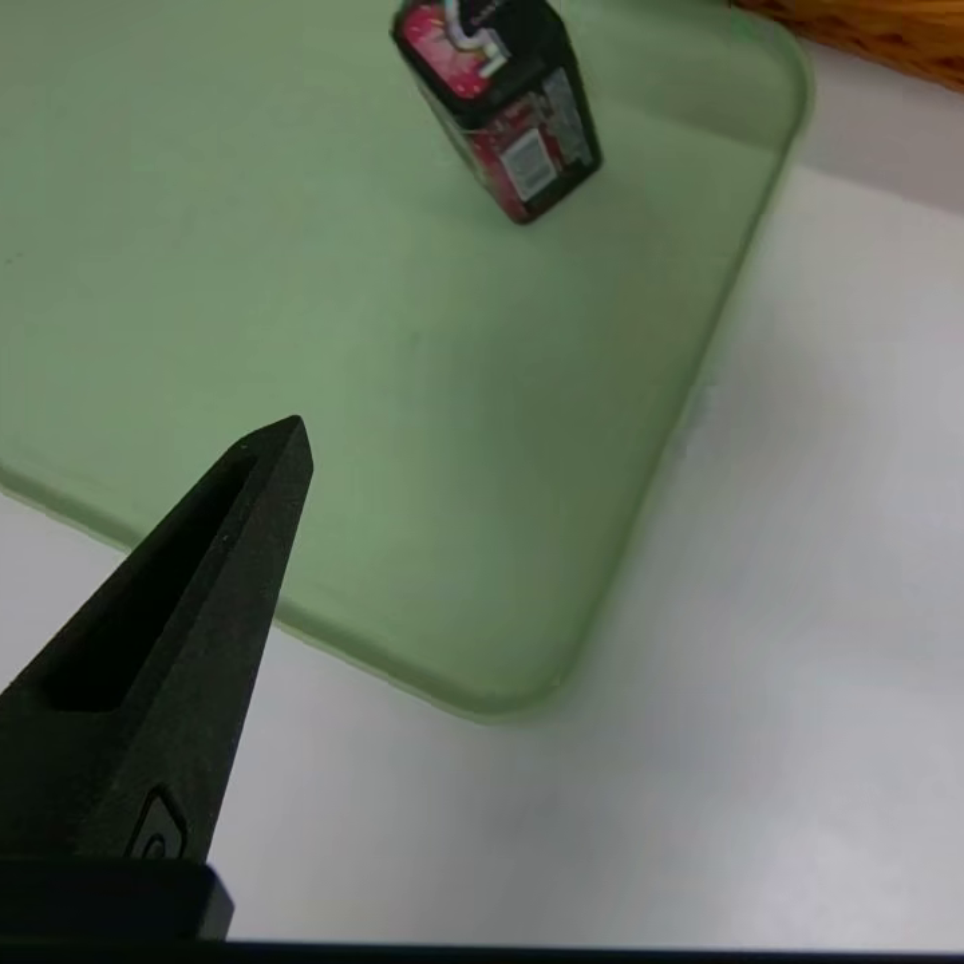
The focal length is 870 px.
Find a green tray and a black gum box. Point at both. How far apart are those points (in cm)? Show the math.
Green tray: at (164, 243), depth ≈ 35.0 cm
Black gum box: at (490, 58), depth ≈ 24.6 cm
Offset across the image ≈ 14.3 cm
Depth offset = 35.0 - 24.6 = 10.4 cm
Distance = √(offset across the image² + depth offset²) = √(14.3² + 10.4²) = 17.7 cm
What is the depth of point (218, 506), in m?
0.097
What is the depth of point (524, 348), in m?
0.318
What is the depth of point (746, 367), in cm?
30.6
